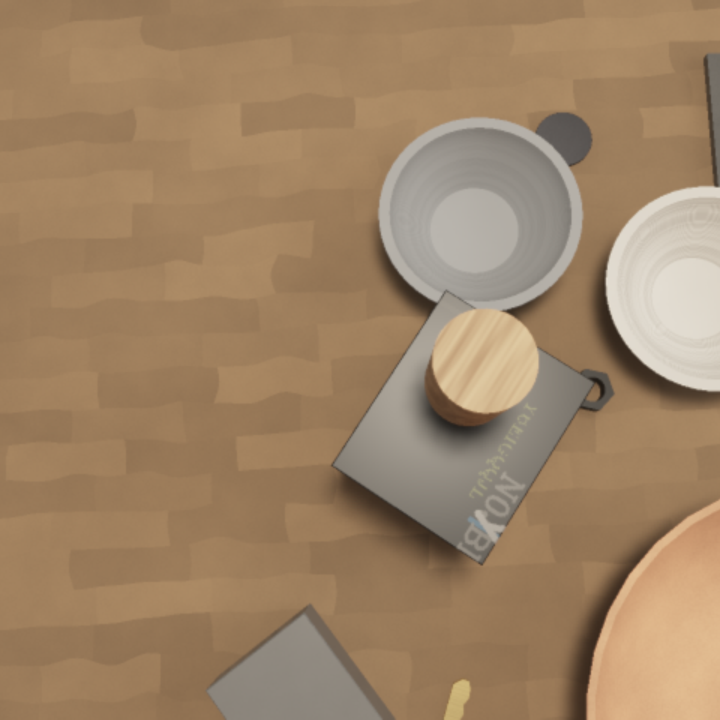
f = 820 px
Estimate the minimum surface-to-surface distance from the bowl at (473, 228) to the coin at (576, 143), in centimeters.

~1.7 centimetres

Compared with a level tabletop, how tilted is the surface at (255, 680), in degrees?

~0°

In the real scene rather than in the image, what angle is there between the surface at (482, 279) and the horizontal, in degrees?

~46°

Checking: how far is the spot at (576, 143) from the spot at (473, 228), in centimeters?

~6.2 centimetres

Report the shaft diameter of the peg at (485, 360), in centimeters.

~3.1 centimetres

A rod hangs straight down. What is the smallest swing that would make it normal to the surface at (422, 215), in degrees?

~46°

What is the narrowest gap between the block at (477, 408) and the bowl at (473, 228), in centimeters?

~0.4 centimetres

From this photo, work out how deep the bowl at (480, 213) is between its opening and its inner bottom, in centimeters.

~2.3 centimetres

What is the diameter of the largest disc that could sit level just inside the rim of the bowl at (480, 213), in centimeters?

~7.6 centimetres

